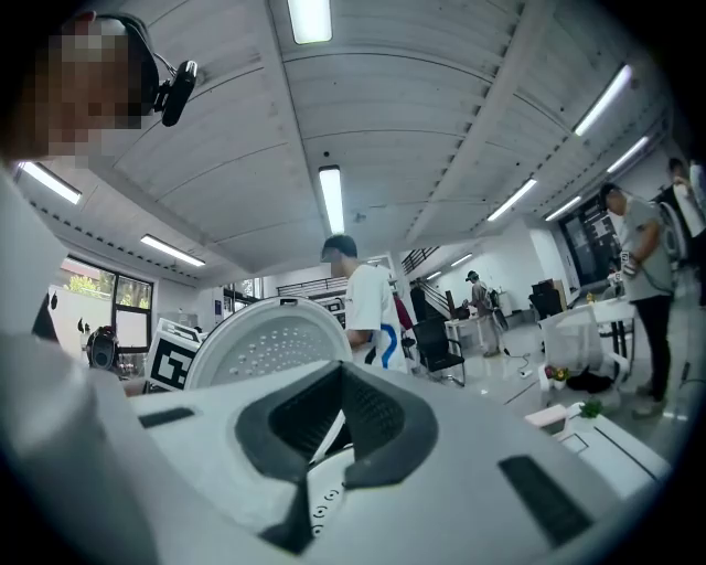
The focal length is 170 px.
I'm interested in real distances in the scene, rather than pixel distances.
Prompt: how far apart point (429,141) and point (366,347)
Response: ~7.1 ft

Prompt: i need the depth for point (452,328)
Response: ~9.5 ft

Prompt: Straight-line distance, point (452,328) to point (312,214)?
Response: ~10.8 ft

